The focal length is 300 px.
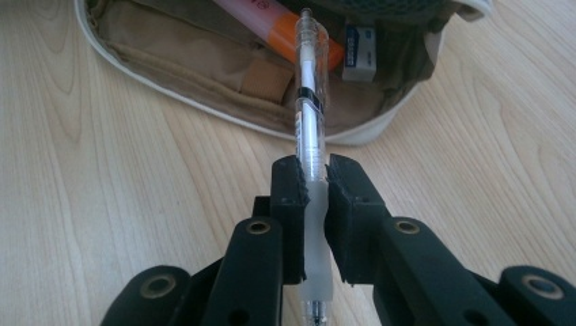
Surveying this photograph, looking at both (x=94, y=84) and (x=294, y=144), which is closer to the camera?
(x=294, y=144)

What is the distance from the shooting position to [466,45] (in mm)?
189

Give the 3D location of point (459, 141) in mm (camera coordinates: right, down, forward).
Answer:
(96, -11, 163)

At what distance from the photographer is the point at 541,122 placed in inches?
6.49

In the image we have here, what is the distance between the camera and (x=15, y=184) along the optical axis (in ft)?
0.553

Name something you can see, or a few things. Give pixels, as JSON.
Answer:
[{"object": "clear pen", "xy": [309, 95]}]

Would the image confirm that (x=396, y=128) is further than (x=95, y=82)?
No

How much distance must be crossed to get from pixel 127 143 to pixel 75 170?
0.106ft

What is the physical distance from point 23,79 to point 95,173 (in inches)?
3.88

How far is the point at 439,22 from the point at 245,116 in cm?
11.3

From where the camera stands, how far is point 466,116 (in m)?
0.169

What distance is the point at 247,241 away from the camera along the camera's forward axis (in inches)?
2.48

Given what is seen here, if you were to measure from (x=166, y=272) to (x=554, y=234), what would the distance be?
0.175 meters

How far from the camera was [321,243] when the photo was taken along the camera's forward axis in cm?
8.8

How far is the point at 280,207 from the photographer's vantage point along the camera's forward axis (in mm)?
73

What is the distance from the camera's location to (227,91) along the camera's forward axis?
18.2cm

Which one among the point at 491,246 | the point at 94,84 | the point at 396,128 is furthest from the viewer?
the point at 94,84

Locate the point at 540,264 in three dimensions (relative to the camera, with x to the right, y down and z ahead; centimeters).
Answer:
(11.8, 4.7, 13.7)
